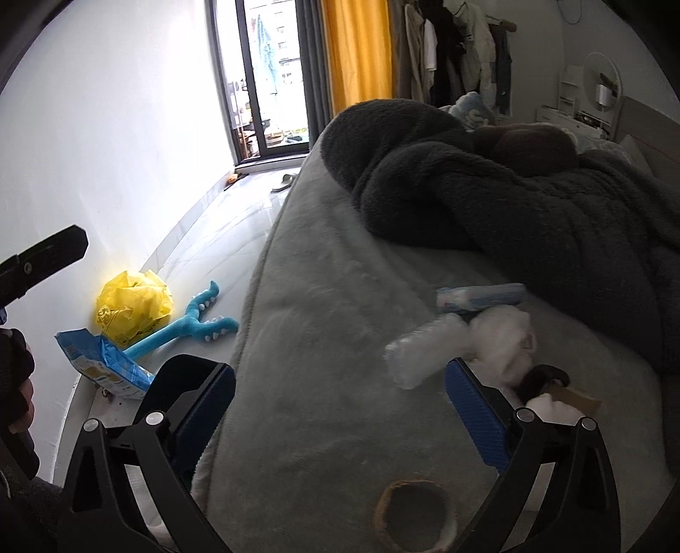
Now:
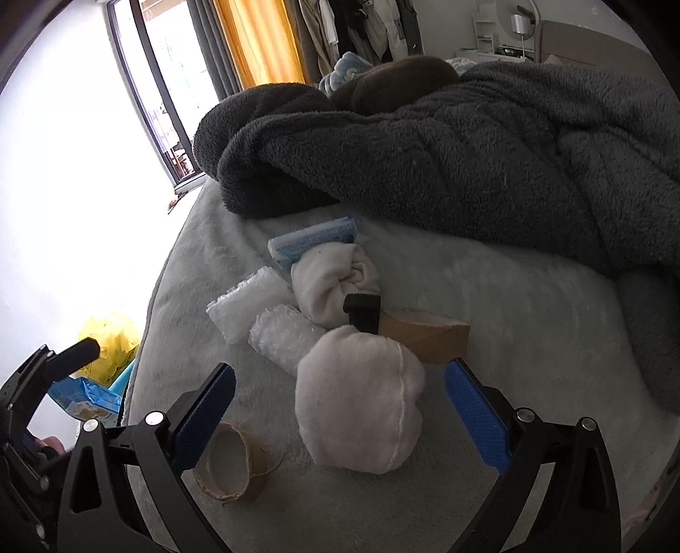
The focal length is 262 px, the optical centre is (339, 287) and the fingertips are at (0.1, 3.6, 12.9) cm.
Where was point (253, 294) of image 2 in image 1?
[446, 342]
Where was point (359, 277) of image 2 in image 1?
[527, 344]
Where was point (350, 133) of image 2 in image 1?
[522, 197]
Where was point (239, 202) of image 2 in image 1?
[386, 220]
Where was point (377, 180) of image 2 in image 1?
[537, 252]
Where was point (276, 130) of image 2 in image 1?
[458, 165]
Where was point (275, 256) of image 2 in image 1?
[461, 304]
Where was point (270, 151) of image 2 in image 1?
[447, 183]
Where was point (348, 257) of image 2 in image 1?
[527, 326]
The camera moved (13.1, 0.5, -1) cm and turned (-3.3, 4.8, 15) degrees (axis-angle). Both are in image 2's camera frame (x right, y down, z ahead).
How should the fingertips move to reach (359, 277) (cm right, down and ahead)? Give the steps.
Match in image 1: (527, 344)
Lens distortion: too large to triangulate
Estimated depth ≈ 18.8 cm
Right of the camera = (x - centre x) · depth / focal length = (359 - 339) · 18.8 / 262 = 1.4 cm
Down from the camera = (y - centre y) · depth / focal length = (277 - 287) · 18.8 / 262 = -0.7 cm
From the fingertips = (right, down, depth) - fingertips = (1.4, -0.7, 18.8) - (0.1, 3.6, 12.9) = (1.3, -4.3, 5.9) cm
Between the fingers? no
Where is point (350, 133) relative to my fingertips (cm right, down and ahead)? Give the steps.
Match in image 1: (522, 197)
Lens distortion: too large to triangulate
Estimated depth ≈ 23.2 cm
Right of the camera ≈ 1.1 cm
Down from the camera ≈ -15.6 cm
From the fingertips = (right, down, depth) - fingertips = (1.1, -15.6, 23.2) - (0.1, 3.6, 12.9) = (1.0, -19.2, 10.3) cm
Between the fingers? no
